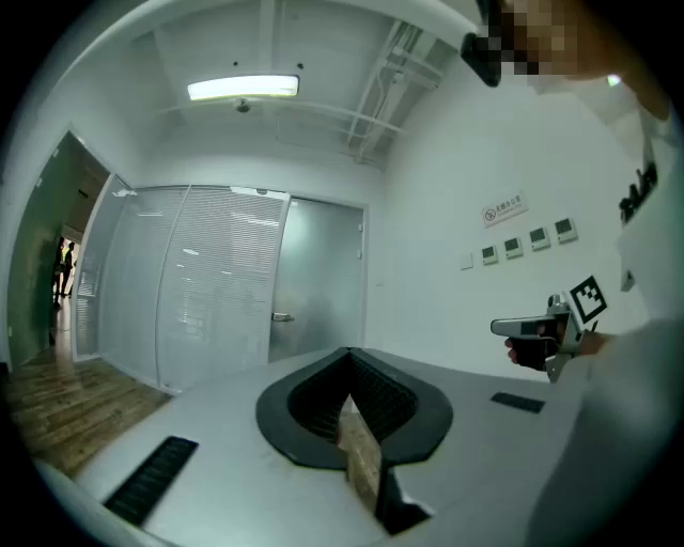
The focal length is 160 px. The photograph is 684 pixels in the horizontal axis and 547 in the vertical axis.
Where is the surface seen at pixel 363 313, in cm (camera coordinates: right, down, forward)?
(20.5, 42.3, 157.3)

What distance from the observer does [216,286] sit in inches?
48.63

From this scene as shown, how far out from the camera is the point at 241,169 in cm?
145.2

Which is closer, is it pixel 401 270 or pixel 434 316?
pixel 434 316

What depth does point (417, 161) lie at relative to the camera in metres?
1.352

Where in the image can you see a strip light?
(244, 87)

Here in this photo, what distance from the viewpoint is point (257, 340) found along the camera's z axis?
4.181 feet

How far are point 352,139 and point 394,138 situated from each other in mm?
601

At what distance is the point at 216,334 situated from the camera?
1169 mm

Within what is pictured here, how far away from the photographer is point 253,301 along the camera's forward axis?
1320 mm

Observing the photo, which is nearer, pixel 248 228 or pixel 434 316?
pixel 434 316

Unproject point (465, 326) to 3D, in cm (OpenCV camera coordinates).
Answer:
(70.4, 31.9, 77.5)

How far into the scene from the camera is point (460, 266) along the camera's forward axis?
0.874 meters

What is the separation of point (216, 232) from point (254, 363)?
4.219 feet

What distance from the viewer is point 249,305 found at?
1.304m

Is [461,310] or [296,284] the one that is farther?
[296,284]

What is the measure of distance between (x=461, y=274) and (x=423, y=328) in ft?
1.583

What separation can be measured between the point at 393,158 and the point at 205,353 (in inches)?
118.11
